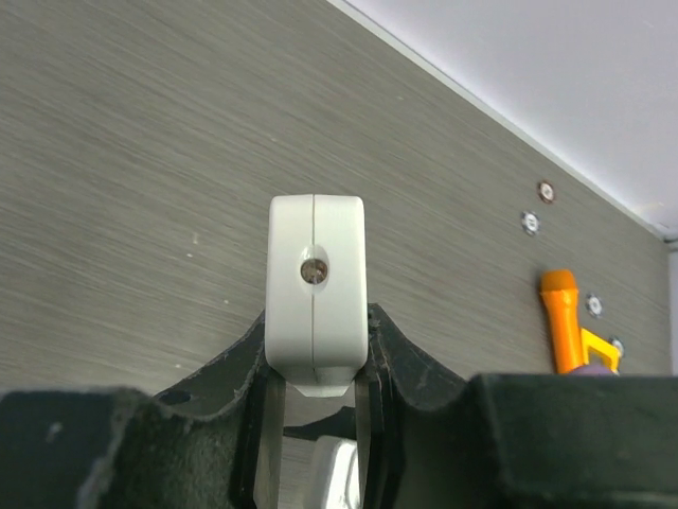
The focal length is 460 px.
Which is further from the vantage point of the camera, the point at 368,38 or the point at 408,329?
the point at 368,38

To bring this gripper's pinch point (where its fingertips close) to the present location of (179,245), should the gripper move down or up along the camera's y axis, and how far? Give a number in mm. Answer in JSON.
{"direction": "up", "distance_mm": 27}

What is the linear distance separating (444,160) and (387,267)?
195 mm

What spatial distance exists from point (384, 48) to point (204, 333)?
1.483 ft

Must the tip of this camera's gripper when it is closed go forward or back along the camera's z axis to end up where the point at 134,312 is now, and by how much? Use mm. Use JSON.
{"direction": "forward", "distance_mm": 249}

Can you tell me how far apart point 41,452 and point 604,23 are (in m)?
0.718

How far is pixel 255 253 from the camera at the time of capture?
46.7 centimetres

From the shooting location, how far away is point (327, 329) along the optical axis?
0.290ft

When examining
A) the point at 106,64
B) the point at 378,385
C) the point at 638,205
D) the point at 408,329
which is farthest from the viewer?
the point at 638,205

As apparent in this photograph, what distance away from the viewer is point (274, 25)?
544 millimetres

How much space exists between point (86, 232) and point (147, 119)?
127mm

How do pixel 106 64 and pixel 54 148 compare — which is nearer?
pixel 54 148

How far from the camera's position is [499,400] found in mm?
39

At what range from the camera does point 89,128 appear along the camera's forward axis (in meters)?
0.412

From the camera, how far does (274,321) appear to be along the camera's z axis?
0.295 feet

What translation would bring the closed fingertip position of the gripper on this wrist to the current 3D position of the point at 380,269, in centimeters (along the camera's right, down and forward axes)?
(5.4, -0.1, 39.3)

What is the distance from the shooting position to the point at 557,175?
772 millimetres

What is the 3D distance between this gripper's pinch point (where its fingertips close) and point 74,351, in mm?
311

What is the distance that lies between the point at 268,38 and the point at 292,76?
0.052 m

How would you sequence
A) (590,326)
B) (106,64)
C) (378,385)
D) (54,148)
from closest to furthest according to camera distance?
(378,385)
(54,148)
(106,64)
(590,326)

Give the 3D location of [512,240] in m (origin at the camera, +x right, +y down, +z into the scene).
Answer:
(0.255, -0.021, 0.676)

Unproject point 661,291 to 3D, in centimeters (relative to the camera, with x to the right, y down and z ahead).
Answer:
(61.4, 7.0, 86.6)

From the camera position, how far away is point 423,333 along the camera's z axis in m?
0.553

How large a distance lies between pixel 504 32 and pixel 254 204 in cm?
42.1

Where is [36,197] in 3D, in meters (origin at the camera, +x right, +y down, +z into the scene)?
(-0.254, -0.047, 0.379)

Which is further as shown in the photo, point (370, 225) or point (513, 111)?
point (513, 111)

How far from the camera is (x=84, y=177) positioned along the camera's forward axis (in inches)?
15.77
